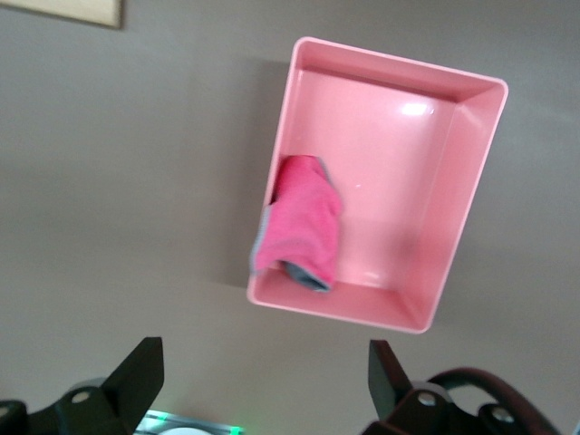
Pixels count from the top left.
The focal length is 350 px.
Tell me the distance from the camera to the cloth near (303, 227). Depth: 44.8 cm.
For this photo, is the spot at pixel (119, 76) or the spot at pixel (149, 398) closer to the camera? The spot at pixel (149, 398), I think.
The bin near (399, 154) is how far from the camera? Roughly 50.2 cm from the viewpoint.
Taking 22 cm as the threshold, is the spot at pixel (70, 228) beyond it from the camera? yes
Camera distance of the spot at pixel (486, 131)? Its depth is about 41.0 cm.
